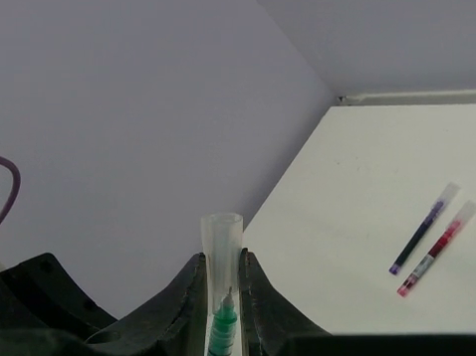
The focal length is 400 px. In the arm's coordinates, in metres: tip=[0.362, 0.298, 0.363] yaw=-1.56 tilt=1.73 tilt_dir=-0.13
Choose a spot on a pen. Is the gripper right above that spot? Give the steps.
Pen: pixel (470, 208)
Going straight down, the gripper lands at: (225, 262)
Gap right in the image ≈ 0.093 m
Gap up in the image ≈ 0.265 m
Image right, in the arm's axes = (cos(yaw), sin(yaw)) = (cos(-1.56), sin(-1.56)) = (0.011, -1.000)
Image up, in the arm's axes = (-sin(yaw), cos(yaw)) = (1.000, 0.011)
Move = gap right * image right + gap up * image up = 0.093 * (0.011, -1.000) + 0.265 * (1.000, 0.011) = (0.266, -0.090) m
Goal = tip + move = (0.362, 0.298) + (0.266, -0.090) = (0.628, 0.208) m
Distance to move = sqrt(0.266^2 + (-0.090)^2) = 0.281 m
Lined up (within 0.02 m)? 0.281 >= 0.02, so no
